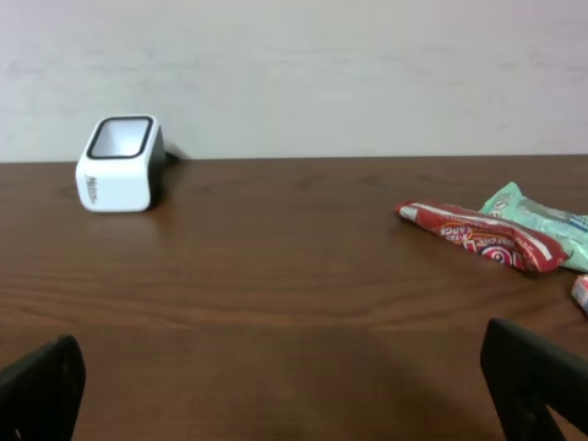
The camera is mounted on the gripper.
Depth estimate for the spot at column 543, row 257, please. Answer in metres. A rough figure will do. Answer in a sentence.

The camera is 0.35 m from the spot at column 543, row 257.

need distance the spot at column 561, row 237 to the spot at column 543, row 257
Answer in metres. A rough figure will do. Tell me briefly.

0.04 m

Is it the spot at column 561, row 237 or the spot at column 233, row 114 that's closer to the camera? Answer in a sentence.

The closer one is the spot at column 561, row 237.

depth of the spot at column 255, row 212
Answer in metres. A rough figure will do. Answer in a sentence.

Its depth is about 0.48 m.

What's the camera's distance to the spot at column 252, row 27 in metres? A rough figure will do. Answer in a sentence.

The camera is 0.51 m from the spot at column 252, row 27.

I'm checking: the spot at column 28, row 69 further than 0.3 m from the camera? Write 1 for yes and 0 for no.

1

How far apart, point to point, are the spot at column 255, row 212 and the spot at column 233, row 114 in metres? A rough figure will do. Tell me briefly.

Approximately 0.18 m.

